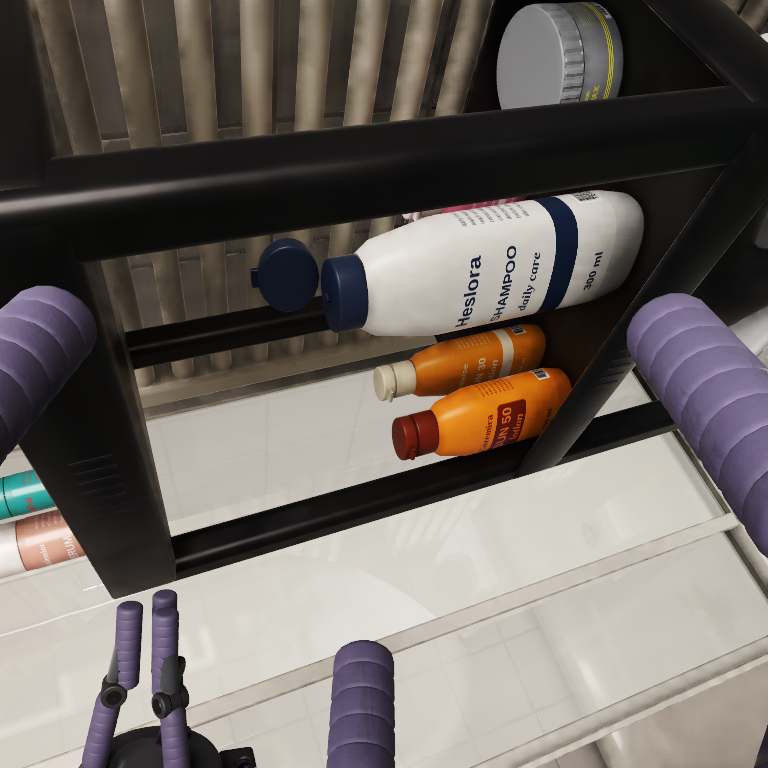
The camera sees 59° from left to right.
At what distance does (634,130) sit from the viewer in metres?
0.259

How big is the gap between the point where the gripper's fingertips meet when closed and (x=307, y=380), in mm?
759

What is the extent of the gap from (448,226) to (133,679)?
0.992ft

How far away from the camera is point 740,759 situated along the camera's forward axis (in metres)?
1.120

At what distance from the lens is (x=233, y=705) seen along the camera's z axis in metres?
0.663

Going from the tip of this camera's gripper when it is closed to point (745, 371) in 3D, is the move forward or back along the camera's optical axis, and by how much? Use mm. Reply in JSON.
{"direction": "back", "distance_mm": 41}

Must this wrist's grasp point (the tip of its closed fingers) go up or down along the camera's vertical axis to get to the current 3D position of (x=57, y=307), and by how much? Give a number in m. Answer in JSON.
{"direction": "up", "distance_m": 0.026}

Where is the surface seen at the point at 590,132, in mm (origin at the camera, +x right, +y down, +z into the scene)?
(76, -93, 252)

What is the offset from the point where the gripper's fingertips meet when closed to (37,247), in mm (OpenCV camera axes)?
(-97, -54, 70)

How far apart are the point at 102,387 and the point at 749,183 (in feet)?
0.957

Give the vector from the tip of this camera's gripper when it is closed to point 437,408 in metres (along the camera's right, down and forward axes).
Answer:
(0.042, 0.003, 0.355)

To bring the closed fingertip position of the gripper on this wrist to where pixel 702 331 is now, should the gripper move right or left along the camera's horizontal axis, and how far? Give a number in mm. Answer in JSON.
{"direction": "right", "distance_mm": 49}

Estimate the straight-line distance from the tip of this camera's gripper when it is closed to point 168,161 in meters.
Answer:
0.130

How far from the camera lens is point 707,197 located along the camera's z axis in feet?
1.016

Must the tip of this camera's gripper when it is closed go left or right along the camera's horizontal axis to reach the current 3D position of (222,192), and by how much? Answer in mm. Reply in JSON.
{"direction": "left", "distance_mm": 46}

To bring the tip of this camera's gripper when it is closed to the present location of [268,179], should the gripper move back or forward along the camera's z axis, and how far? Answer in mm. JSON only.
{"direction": "forward", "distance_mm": 85}

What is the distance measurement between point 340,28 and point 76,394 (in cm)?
40.6

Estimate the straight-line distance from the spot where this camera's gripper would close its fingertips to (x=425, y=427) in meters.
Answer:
0.351

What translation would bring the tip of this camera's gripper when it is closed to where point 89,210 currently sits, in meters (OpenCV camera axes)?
(-0.081, -0.064, 0.069)

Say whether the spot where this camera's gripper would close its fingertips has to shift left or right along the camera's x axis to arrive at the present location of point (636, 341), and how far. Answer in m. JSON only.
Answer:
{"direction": "right", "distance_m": 0.044}
